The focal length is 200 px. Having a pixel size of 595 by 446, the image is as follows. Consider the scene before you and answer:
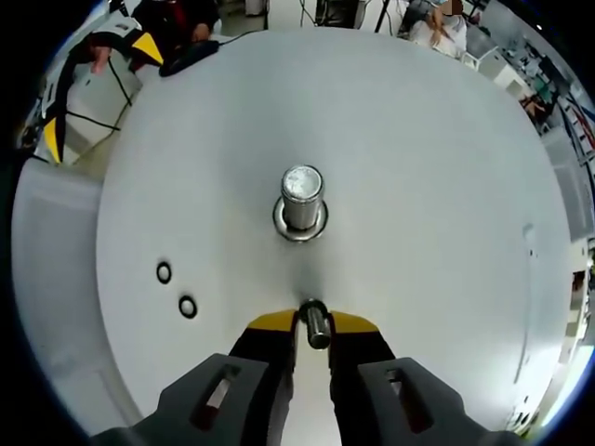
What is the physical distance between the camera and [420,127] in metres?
0.174

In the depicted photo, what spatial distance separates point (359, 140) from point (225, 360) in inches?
7.32

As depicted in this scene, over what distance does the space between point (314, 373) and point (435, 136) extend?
264 mm

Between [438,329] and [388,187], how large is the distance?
136mm

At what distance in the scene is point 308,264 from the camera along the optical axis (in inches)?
5.49

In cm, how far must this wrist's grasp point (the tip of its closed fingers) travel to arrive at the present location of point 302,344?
2.4

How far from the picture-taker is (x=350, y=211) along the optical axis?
0.149 metres

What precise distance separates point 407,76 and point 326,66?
4.96 inches

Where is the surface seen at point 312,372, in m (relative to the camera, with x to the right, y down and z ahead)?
(0.006, 0.110, 0.121)

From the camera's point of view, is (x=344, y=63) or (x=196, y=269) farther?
(x=344, y=63)

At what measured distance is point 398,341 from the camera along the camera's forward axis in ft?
0.414

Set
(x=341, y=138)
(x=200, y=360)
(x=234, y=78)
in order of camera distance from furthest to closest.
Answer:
(x=234, y=78) → (x=341, y=138) → (x=200, y=360)

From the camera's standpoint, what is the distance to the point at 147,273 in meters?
0.133

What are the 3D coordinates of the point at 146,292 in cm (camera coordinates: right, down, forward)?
(-14.3, 5.9, 12.9)

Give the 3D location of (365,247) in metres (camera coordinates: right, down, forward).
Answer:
(0.046, 0.015, 0.143)

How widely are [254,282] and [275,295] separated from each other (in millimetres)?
18

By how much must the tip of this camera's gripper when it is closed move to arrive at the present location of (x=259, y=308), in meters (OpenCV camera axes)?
(-0.036, -0.004, 0.006)

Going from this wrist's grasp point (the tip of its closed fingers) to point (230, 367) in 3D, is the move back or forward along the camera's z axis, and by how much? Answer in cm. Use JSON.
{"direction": "back", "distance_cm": 7.1}

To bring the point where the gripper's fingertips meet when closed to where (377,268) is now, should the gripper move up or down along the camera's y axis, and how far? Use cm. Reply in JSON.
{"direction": "up", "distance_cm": 3.0}

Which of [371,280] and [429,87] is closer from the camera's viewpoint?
[371,280]

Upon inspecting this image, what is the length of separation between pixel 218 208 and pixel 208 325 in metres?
0.094

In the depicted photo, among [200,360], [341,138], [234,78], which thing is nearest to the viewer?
[200,360]

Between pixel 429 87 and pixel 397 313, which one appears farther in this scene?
pixel 429 87

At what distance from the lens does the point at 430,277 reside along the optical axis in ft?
0.454

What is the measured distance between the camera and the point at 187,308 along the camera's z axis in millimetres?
128

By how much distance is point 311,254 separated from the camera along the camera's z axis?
14.1 centimetres

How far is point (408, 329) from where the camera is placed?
0.422ft
